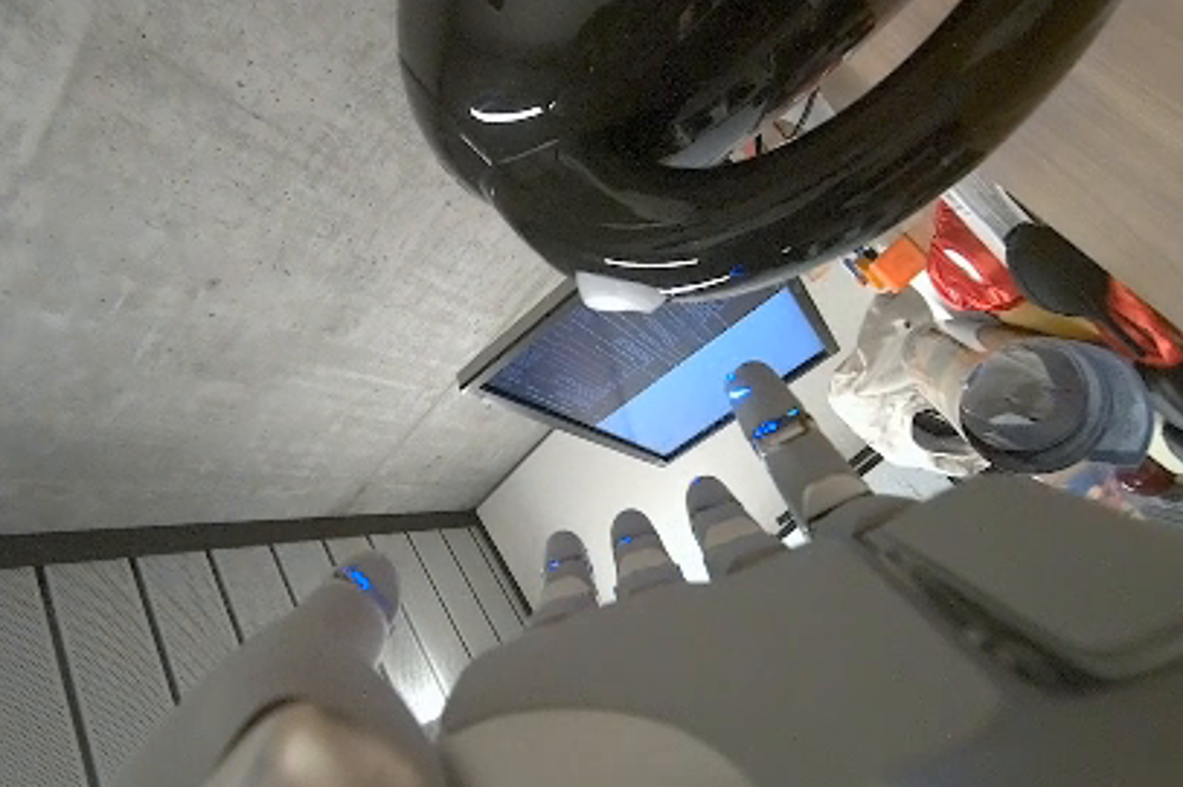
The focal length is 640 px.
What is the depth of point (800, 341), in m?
1.018
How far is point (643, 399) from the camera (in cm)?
96.5
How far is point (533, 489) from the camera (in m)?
2.539
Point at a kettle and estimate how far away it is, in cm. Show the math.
Location: (742, 45)
Edge pixels: (405, 91), (1050, 91)
Apparent size = 1050 - 405 = 645 px
True size: about 17.2 cm
Depth = focal length * true size / apparent size = 640 * 17.2 / 645 = 17.1 cm
